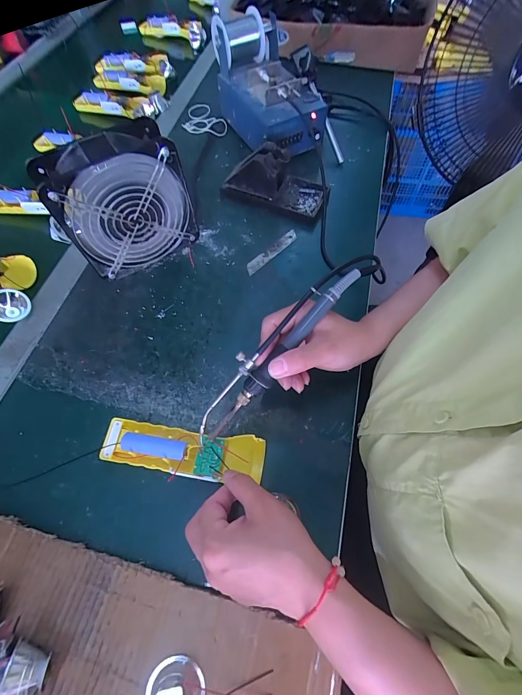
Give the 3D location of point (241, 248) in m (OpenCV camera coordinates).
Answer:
(-0.029, -0.144, 0.447)

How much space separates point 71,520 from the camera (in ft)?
0.977

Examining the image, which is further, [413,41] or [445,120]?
[413,41]

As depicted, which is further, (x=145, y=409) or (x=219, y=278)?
(x=219, y=278)

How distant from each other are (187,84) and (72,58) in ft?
0.888

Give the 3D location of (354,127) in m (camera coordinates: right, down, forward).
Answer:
(0.173, -0.404, 0.565)

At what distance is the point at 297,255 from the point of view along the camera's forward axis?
1.465 feet

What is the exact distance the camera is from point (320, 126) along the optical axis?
1.649 ft

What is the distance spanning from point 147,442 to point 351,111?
0.644 metres

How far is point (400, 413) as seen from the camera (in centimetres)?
25.3

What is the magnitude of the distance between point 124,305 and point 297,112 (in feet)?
1.274

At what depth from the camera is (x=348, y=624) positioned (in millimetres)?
189

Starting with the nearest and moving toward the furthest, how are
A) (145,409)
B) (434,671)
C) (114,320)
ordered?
(434,671) → (145,409) → (114,320)

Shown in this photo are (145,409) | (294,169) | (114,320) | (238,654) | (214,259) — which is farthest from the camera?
(294,169)

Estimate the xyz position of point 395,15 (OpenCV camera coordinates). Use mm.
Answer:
(297, -734, 680)

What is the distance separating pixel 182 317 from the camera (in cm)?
39.8

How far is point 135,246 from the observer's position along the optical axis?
396mm

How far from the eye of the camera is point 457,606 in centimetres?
18.9

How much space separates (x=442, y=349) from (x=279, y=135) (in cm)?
43.2

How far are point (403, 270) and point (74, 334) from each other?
1261 mm

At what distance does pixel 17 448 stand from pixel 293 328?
319mm

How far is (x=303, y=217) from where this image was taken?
0.461 m

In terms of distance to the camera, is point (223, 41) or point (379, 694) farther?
point (223, 41)
